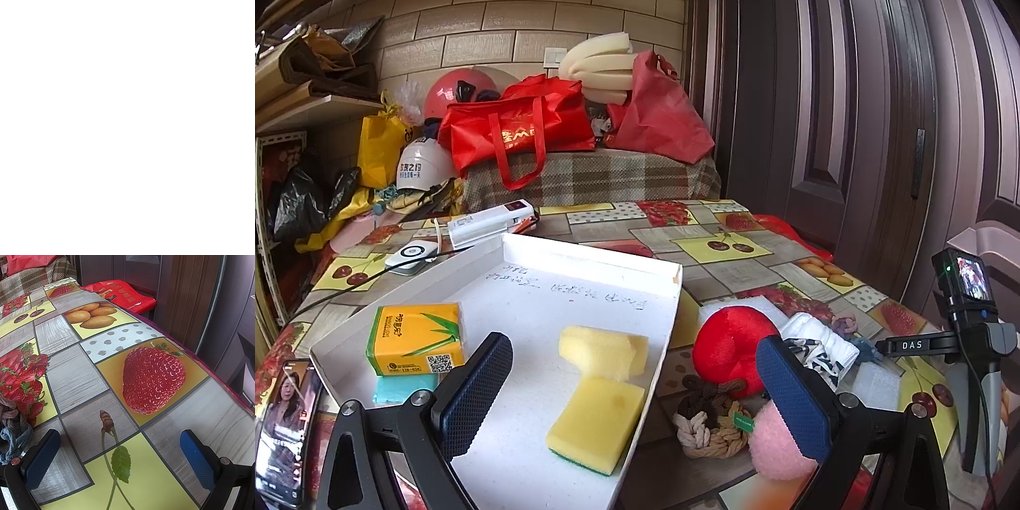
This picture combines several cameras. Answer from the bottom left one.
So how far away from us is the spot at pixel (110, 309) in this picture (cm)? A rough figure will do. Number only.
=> 24
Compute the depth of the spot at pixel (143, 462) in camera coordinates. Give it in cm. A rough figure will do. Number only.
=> 10
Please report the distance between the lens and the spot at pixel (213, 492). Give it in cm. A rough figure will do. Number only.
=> 4
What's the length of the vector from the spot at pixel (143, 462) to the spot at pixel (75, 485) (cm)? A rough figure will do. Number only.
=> 6
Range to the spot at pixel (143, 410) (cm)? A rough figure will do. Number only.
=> 12
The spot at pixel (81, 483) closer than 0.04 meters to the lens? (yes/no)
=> no
